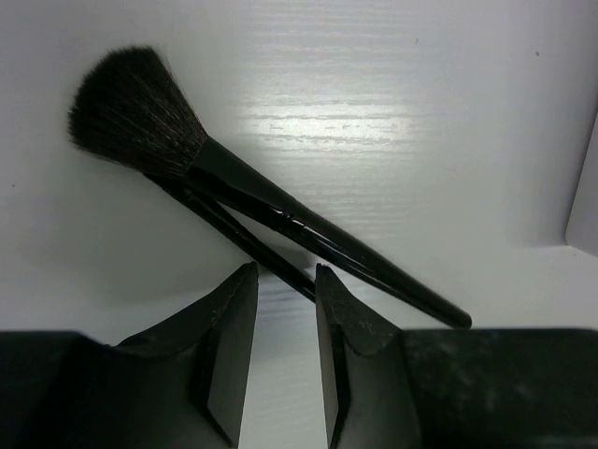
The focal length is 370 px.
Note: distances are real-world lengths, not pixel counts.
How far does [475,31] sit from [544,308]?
0.494 feet

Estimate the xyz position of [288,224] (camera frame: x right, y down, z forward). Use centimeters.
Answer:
(-0.6, 0.0, 14.5)

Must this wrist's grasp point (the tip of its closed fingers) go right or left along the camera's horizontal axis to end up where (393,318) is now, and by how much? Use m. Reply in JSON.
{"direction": "right", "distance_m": 0.051}

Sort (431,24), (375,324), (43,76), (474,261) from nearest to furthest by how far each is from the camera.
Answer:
(375,324)
(43,76)
(431,24)
(474,261)

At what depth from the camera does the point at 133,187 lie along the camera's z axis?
0.131 meters

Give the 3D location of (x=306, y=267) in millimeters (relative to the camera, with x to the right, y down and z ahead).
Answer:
(1, 18, 157)

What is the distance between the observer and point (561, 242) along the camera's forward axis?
189 millimetres

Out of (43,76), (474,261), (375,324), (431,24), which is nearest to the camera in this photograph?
(375,324)

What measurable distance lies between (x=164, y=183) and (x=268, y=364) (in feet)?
0.307

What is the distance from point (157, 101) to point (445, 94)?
110mm

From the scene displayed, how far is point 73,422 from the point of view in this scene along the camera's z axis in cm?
3.5

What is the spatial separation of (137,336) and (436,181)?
0.132m

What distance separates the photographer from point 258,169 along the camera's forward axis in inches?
5.49

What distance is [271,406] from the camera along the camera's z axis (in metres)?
0.176

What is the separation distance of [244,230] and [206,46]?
0.219 ft

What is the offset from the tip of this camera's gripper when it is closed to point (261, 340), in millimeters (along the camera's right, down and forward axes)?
(-12, 33, 14)

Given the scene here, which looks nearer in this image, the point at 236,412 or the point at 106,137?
the point at 236,412

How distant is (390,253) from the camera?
0.165 m

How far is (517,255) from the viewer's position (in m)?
0.184

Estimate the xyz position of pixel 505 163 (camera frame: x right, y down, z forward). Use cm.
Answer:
(9.2, -2.8, 16.5)

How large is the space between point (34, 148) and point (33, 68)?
2.5 cm

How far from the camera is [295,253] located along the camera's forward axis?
0.504 ft

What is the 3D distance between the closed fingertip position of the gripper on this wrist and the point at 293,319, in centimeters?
2.8

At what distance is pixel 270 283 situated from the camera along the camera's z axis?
0.511ft

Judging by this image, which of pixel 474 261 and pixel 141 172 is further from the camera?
pixel 474 261

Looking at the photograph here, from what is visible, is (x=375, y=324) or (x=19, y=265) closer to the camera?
(x=375, y=324)

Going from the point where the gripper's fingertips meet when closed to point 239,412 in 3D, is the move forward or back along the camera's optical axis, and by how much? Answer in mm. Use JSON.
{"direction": "back", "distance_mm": 45}
